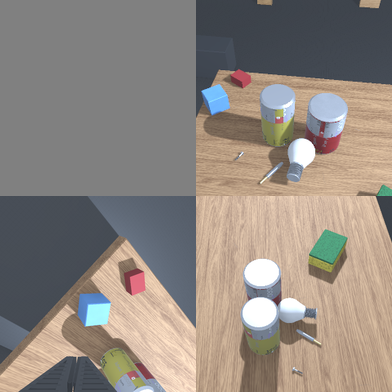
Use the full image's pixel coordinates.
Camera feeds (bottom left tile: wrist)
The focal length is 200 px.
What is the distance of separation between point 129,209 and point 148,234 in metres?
0.226

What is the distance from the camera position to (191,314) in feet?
6.163

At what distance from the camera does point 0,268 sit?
1083 mm

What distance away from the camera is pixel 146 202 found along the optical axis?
1.252m

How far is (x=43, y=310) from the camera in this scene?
50.35 inches

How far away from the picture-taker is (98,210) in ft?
3.799

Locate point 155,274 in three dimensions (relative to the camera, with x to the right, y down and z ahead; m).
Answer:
(0.430, -0.148, 1.512)

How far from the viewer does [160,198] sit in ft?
4.191

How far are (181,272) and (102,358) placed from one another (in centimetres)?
136.7

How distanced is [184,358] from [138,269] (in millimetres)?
367

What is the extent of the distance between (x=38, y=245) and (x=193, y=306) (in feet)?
4.766

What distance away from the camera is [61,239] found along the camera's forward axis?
3.756ft

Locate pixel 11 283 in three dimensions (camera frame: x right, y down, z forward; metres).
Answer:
(-0.482, -0.060, 1.136)

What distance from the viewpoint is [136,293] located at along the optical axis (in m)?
0.400
